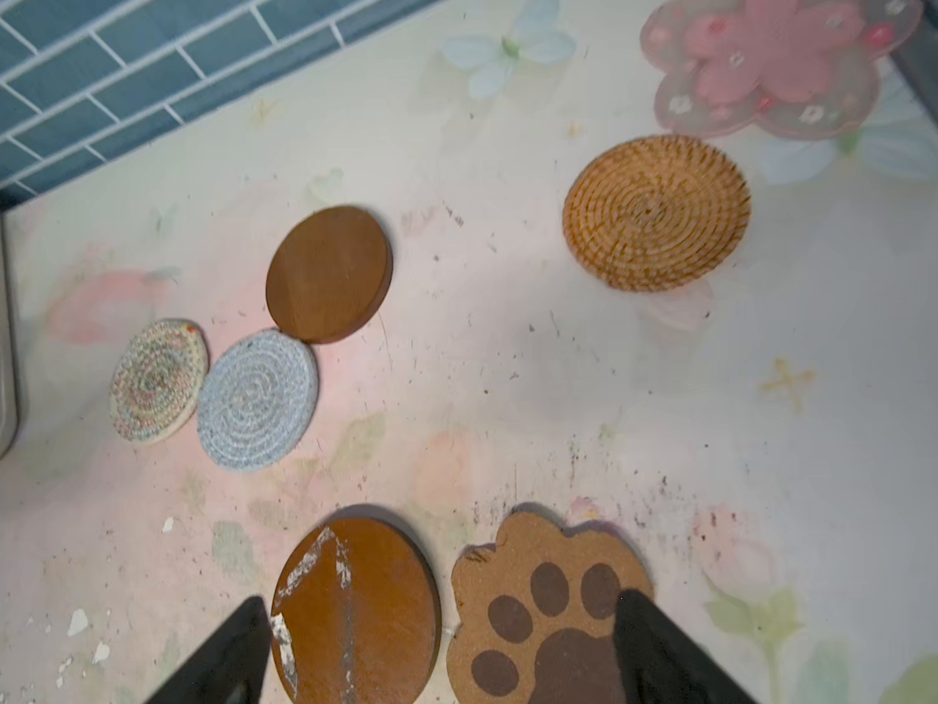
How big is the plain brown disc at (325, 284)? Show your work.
Actual size ≈ 11.0 cm
Opposite edges: (302, 340), (358, 208)
Size in pixels = √((358 - 302)² + (340 - 208)²) = 143 px
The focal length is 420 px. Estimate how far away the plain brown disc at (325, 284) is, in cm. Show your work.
Depth = focal length · actual size / size in pixels = 420 · 11.0 / 143 = 32.3 cm
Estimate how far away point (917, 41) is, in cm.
25.5
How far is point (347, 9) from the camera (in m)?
0.427
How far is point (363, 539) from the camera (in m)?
0.265
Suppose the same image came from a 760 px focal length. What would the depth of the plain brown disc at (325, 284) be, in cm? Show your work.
Depth = focal length · actual size / size in pixels = 760 · 11.0 / 143 = 58.5 cm
